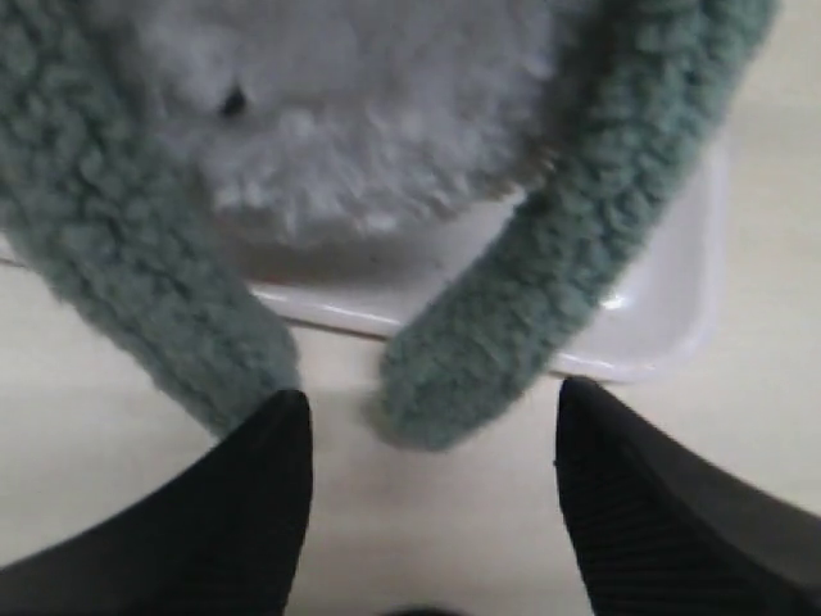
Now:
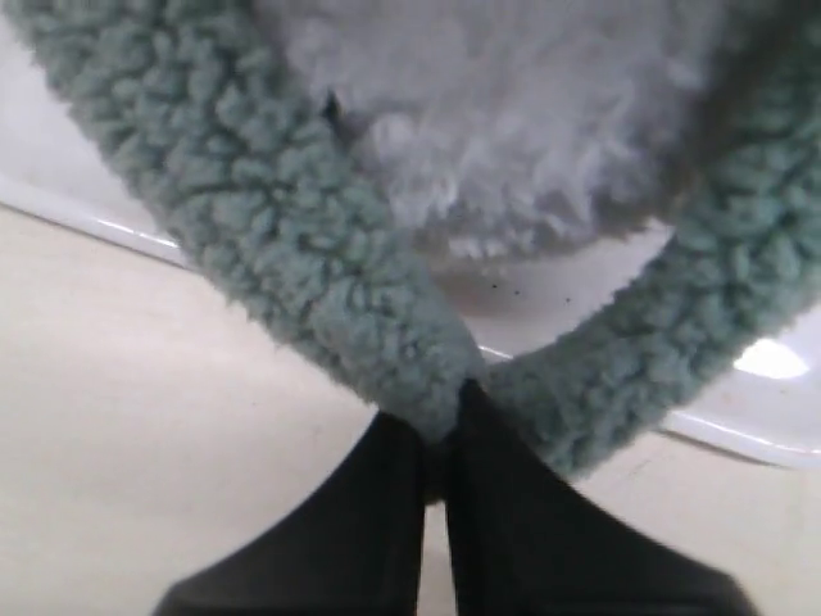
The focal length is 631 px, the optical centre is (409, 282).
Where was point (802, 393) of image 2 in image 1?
[632, 321]
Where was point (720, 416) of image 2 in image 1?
[573, 349]
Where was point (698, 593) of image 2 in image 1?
on the gripper
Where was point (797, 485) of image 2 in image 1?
[636, 395]
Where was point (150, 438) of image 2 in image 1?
[57, 455]
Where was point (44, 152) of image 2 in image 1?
out of view
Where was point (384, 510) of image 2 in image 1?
on the gripper
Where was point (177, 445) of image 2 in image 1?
[87, 458]
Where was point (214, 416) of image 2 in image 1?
[122, 423]
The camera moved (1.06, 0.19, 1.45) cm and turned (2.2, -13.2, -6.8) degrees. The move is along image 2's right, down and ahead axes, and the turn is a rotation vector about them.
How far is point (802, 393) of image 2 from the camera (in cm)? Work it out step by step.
In image 1: (632, 321)
Lens distortion: small
With the camera's turn undone = (632, 321) rotated by (-2.2, 13.2, 6.8) degrees = (806, 390)
Parallax in x = 806 - 802 = 4 px, too small to triangulate
Estimated depth ≈ 15.9 cm
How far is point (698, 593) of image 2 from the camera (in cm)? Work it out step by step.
In image 1: it moves with the camera, so can't triangulate
Estimated depth ≈ 5.2 cm
